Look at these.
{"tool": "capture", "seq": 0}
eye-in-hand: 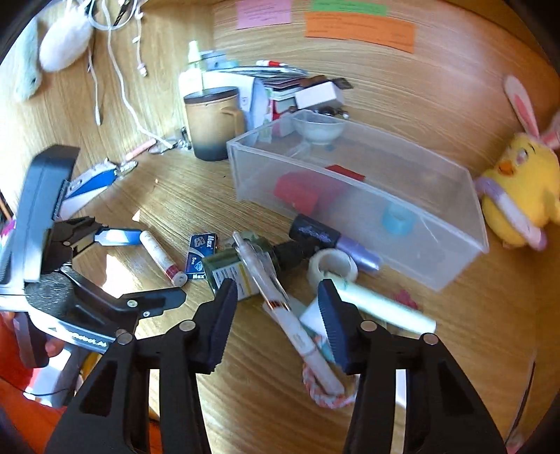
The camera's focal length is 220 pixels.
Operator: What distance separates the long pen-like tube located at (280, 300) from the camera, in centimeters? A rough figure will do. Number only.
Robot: 13
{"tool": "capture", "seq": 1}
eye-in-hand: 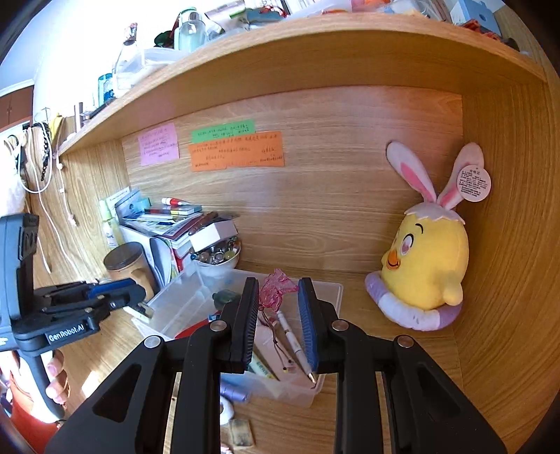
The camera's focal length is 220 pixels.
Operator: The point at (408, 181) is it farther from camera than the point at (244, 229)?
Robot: No
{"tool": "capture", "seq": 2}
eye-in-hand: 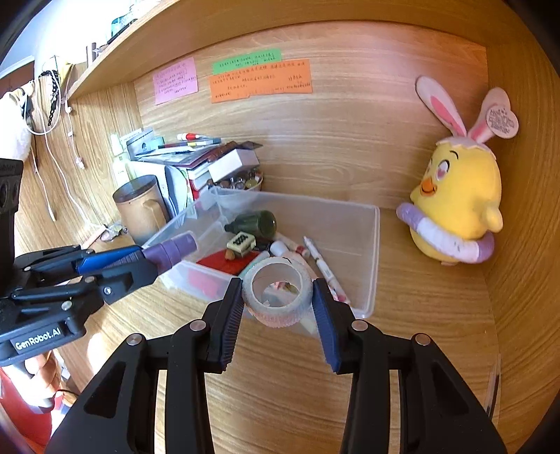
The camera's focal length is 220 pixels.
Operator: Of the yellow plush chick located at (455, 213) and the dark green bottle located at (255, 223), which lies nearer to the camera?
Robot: yellow plush chick
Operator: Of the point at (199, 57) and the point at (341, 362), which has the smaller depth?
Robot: point at (341, 362)
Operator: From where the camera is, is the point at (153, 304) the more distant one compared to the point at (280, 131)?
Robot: No
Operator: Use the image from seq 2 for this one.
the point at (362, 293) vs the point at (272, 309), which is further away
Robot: point at (362, 293)
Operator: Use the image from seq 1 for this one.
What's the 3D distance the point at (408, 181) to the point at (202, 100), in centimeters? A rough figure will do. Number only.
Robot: 34
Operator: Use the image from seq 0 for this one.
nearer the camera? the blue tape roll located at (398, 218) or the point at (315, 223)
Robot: blue tape roll located at (398, 218)
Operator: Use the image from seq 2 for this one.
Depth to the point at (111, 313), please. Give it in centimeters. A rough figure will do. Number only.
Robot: 24
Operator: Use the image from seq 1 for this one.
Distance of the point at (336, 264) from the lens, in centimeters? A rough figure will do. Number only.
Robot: 43
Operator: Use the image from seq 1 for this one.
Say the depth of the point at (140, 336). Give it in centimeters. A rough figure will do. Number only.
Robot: 30
